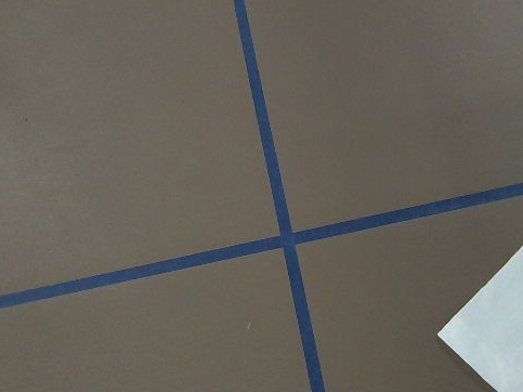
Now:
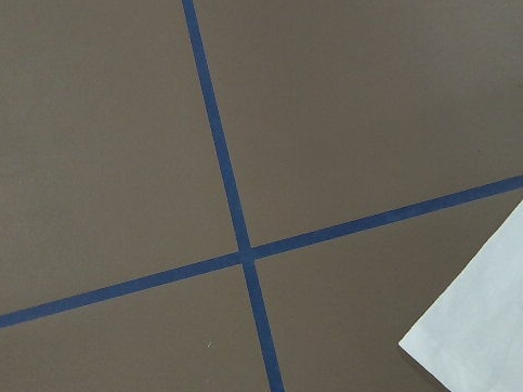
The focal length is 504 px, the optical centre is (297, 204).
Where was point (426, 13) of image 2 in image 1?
[475, 7]
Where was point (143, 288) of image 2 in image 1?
[184, 267]
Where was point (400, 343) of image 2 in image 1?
[439, 334]
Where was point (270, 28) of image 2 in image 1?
[318, 16]
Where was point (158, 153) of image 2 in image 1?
[203, 135]
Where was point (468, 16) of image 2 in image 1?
[518, 12]
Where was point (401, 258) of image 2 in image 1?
[442, 250]
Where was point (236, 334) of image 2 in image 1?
[275, 316]
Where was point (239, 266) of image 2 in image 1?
[280, 250]
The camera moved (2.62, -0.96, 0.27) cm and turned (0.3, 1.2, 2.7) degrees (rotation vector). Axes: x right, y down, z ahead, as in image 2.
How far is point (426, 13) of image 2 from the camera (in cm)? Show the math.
Match in image 1: (475, 7)
Lens distortion: small
Without the rotation = (475, 7) rotated by (-0.3, -1.2, -2.7) degrees = (454, 4)
Shift in x = 454 - 426 = 28 px
Pixels from centre = 454 - 297 = 157 px
Depth = (focal length * move right - pixels from centre * move ahead) / shift = (504 * 2.62 - 157 * 0.27) / 28 = (1320.48 - 42.39) / 28 = 1278.09 / 28 = 45.6 cm
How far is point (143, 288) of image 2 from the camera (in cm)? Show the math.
Match in image 1: (184, 267)
Lens distortion: small
Without the rotation = (184, 267) rotated by (-0.3, -1.2, -2.7) degrees = (176, 276)
Shift in x = 176 - 143 = 33 px
Pixels from centre = 176 - 297 = -121 px
Depth = (focal length * move right - pixels from centre * move ahead) / shift = (504 * 2.62 - (-121) * 0.27) / 33 = (1320.48 - (-32.67)) / 33 = 1353.15 / 33 = 41.0 cm
